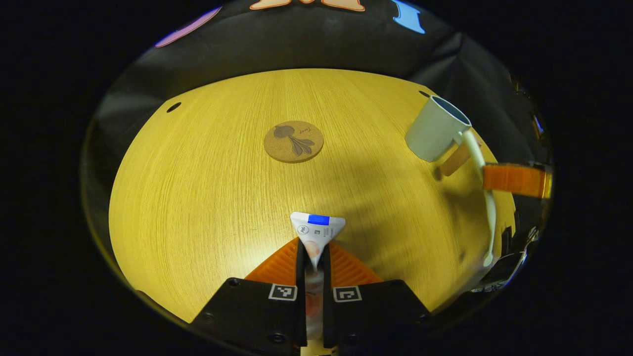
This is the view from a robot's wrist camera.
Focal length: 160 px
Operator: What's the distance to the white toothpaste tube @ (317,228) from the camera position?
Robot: 12.9 cm.
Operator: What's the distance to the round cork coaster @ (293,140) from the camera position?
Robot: 20.7 cm.
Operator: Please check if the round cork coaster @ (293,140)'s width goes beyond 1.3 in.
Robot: Yes.
